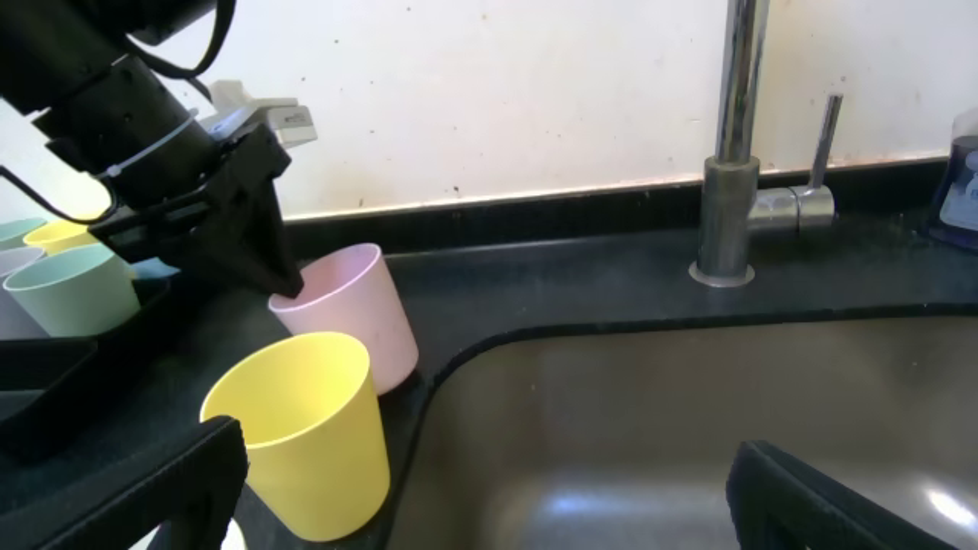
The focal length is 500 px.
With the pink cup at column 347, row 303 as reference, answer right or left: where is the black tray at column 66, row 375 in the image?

left

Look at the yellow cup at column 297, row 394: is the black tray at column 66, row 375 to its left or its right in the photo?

left

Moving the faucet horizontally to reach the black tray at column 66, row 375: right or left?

left

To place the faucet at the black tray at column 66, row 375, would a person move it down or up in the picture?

down

